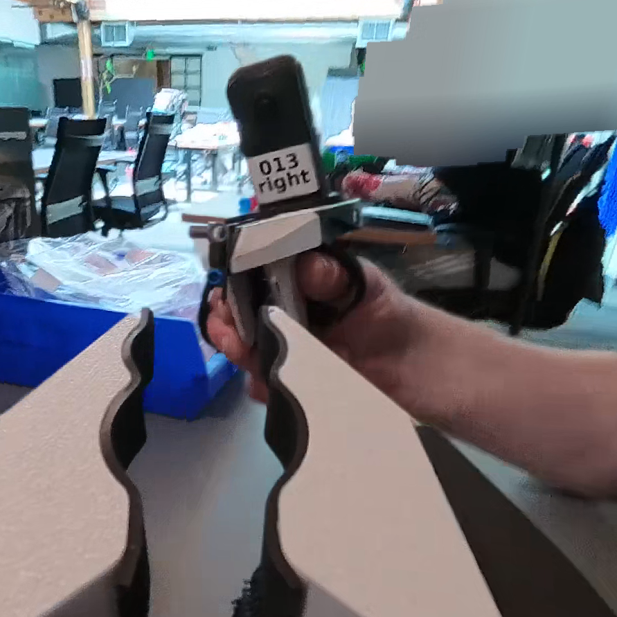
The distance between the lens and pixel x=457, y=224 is 215 cm.
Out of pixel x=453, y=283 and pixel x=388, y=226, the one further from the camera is pixel x=453, y=283.
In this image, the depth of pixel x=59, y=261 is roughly 55 cm.
